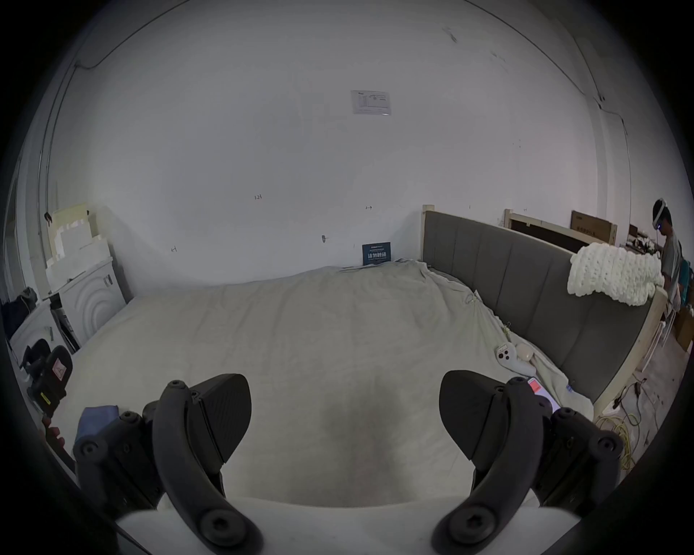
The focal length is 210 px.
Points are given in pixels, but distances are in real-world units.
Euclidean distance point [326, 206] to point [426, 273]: 25 inches
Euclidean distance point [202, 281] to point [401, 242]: 51 inches
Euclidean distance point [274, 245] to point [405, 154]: 37 inches
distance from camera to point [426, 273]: 37 inches
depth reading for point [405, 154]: 41 inches
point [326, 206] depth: 43 inches
